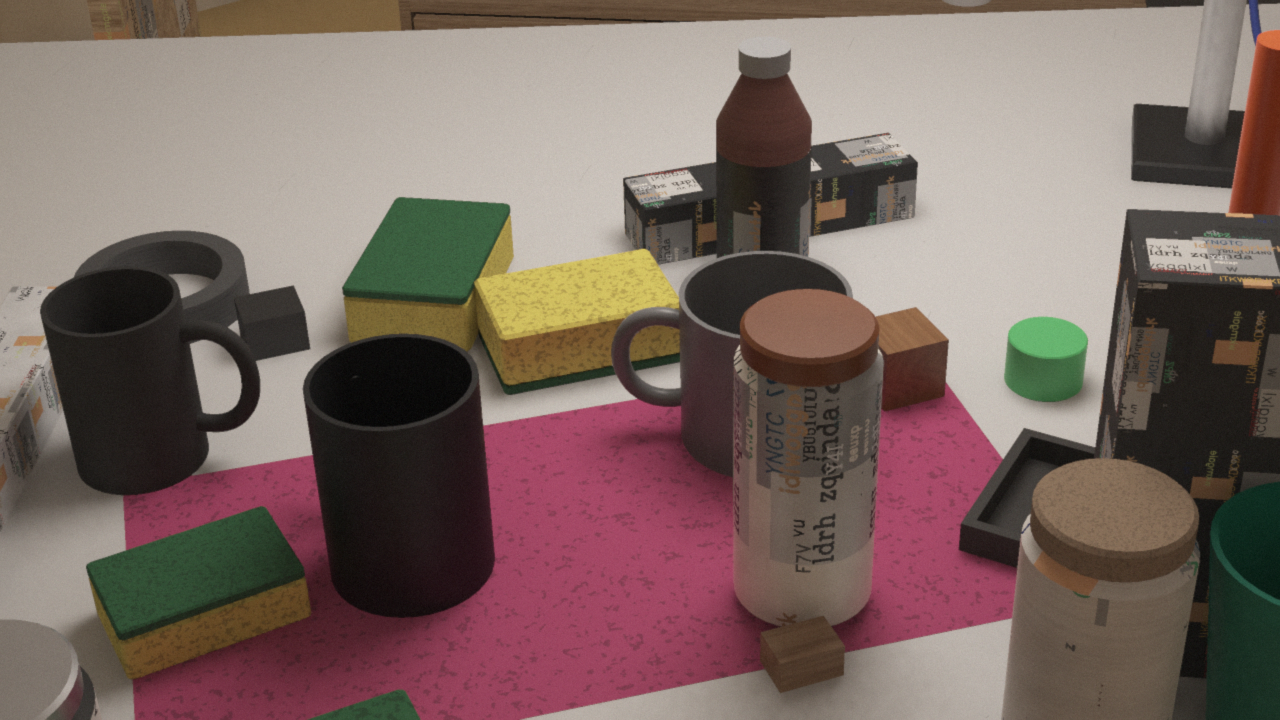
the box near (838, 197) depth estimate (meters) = 1.174
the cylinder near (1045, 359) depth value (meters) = 1.006
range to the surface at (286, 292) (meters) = 1.092
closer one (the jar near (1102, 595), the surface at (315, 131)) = jar near (1102, 595)
